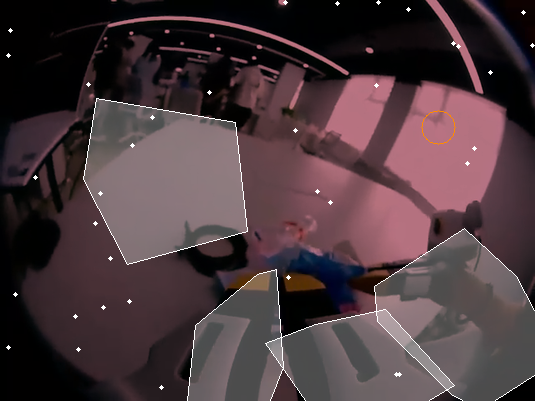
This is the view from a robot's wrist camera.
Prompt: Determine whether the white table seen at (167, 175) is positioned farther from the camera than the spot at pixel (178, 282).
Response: Yes.

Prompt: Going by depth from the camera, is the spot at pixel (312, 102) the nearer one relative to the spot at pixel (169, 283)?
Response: No.

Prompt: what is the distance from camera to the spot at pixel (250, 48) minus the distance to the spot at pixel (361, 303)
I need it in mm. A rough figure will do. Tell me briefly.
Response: The spot at pixel (250, 48) is farther by 3673 millimetres.

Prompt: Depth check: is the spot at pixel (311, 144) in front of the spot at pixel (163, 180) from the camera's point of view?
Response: No.

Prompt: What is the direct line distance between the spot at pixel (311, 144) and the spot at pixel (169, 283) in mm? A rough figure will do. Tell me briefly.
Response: Somewhere around 3337 millimetres.

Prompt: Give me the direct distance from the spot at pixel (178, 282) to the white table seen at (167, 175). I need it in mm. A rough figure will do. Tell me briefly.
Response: Close to 295 millimetres.

